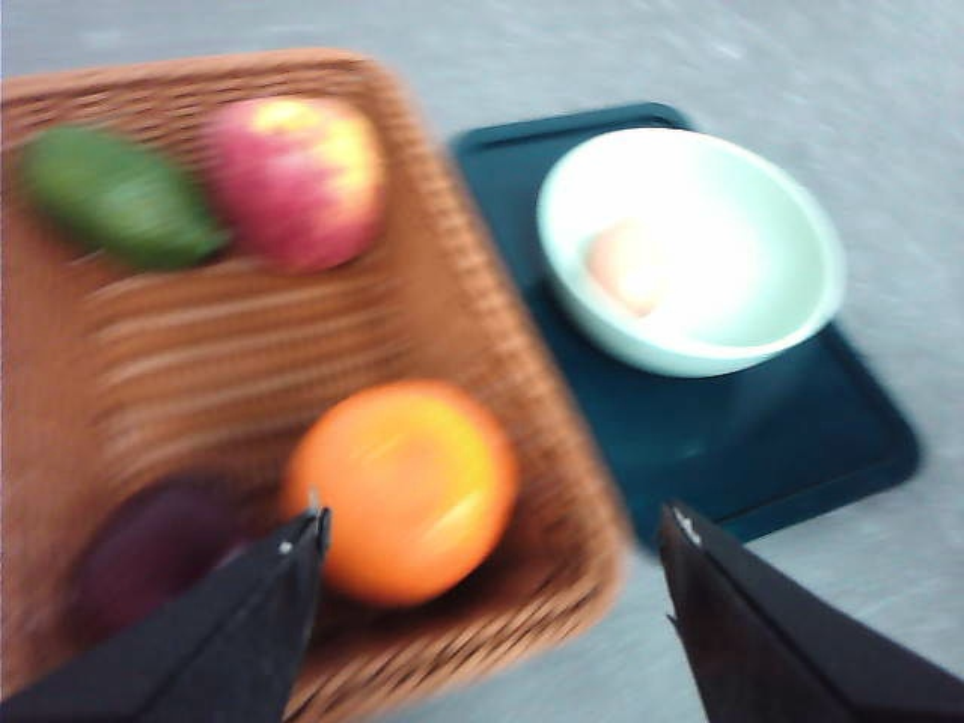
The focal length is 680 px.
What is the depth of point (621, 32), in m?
0.503
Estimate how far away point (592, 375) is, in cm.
34.2
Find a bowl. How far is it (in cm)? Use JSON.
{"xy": [750, 244], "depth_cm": 37.2}
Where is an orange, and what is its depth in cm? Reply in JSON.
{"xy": [410, 463], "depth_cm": 22.7}
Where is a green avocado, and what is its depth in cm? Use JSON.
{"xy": [136, 207], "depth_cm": 28.5}
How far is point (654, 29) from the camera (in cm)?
51.1
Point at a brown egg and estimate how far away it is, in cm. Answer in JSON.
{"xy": [624, 259], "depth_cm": 35.8}
